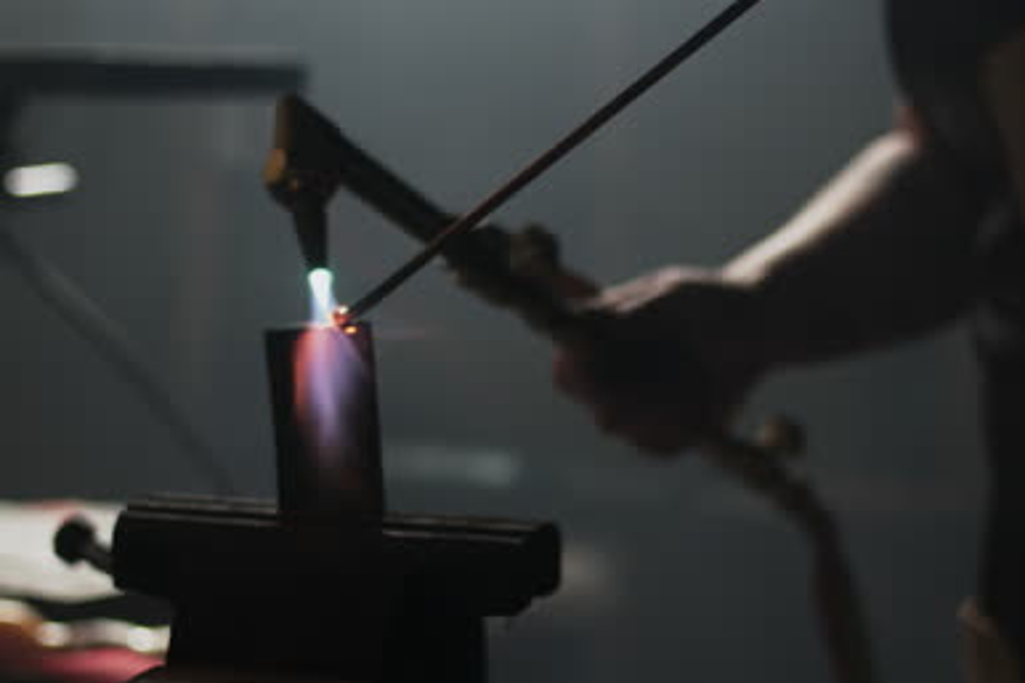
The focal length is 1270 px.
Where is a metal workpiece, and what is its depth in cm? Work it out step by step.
Pixel: (325, 423)
Endpoints: (314, 325), (335, 519)
Size in pixels = sqrt((335 - 314)**2 + (519 - 325)**2) = 195 px
True size ~ 9.0 cm
Depth = focal length * true size / size in pixels = 1270 * 9.0 / 195 = 58.6 cm
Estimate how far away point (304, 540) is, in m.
0.572
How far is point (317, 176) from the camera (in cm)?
62.3
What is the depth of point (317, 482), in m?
0.592
